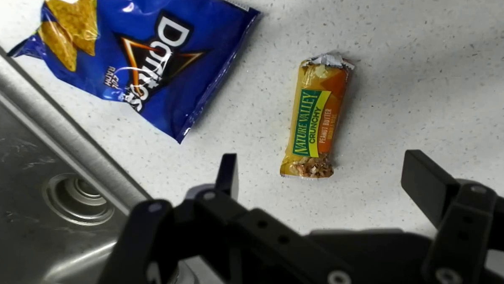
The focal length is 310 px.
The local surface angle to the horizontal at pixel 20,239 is 25 deg.
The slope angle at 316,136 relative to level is 4 deg.
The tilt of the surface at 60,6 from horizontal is 9 deg.
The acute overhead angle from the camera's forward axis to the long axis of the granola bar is 2 deg.
